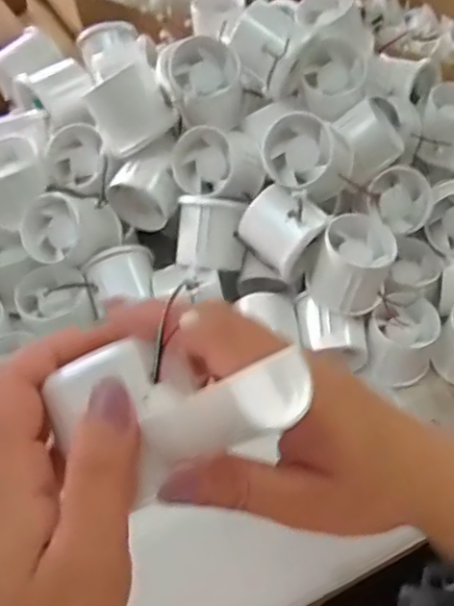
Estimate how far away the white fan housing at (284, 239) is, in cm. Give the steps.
Opposite edges: (302, 194), (259, 260)
Real size ≈ 5.7 cm
Size in pixels = √((302 − 259)² + (260 − 194)²) = 79 px
Focal length ≈ 600 px
Depth = focal length × real size ÷ size in pixels = 600 × 5.7 ÷ 79 = 43.3 cm
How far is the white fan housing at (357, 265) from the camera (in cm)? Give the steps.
Opposite edges: (370, 215), (331, 313)
Real size ≈ 7.6 cm
Size in pixels = √((370 − 331)² + (313 − 215)²) = 105 px
Depth = focal length × real size ÷ size in pixels = 600 × 7.6 ÷ 105 = 43.4 cm
